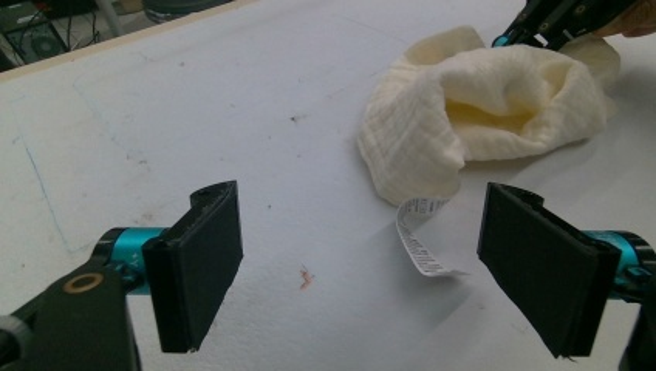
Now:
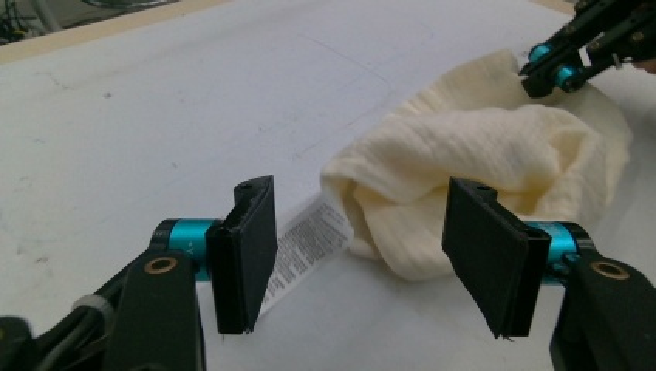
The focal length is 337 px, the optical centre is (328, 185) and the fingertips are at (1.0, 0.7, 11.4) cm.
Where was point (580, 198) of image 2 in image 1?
[561, 123]
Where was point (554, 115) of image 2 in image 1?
[539, 52]
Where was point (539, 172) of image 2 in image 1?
[526, 99]
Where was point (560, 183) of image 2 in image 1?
[543, 111]
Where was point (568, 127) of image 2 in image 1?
[553, 60]
